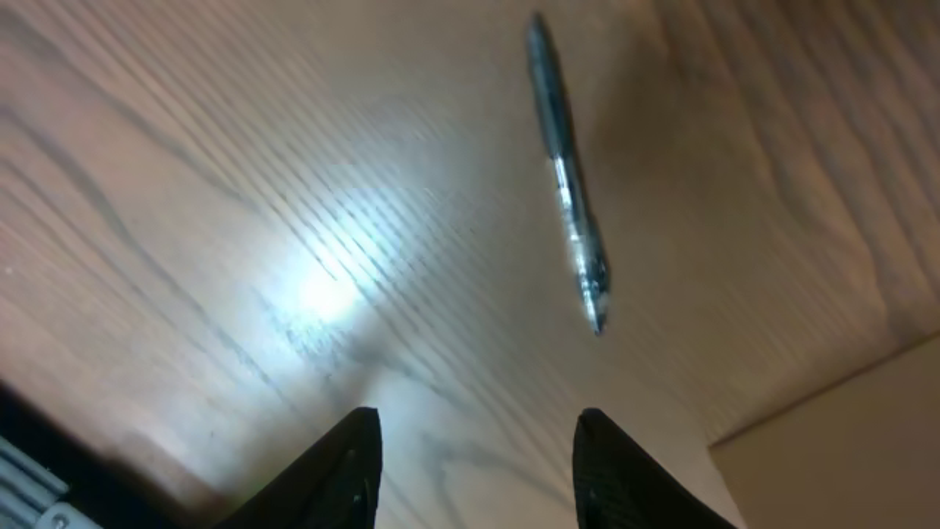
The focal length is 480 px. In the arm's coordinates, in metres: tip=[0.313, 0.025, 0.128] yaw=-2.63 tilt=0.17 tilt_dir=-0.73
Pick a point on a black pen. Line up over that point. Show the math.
Black pen: pixel (589, 262)
Where the gripper would land: (488, 250)
Gap right in the picture ≈ 0.048 m
Gap up in the picture ≈ -0.003 m
Picture right, in the arm's axes = (cos(yaw), sin(yaw)) = (cos(-2.63), sin(-2.63)) = (-0.872, -0.490)
Picture up, in the arm's axes = (-sin(yaw), cos(yaw)) = (0.490, -0.872)
Move = gap right × picture right + gap up × picture up = 0.048 × (-0.872, -0.490) + (-0.003) × (0.490, -0.872) = (-0.043, -0.021) m
Goal = tip + move = (0.313, 0.025) + (-0.043, -0.021) = (0.270, 0.004) m
Length of the move = √((-0.043)² + (-0.021)²) = 0.048 m
Lined up before the move (within 0.02 m)? 0.048 ≥ 0.02, so no
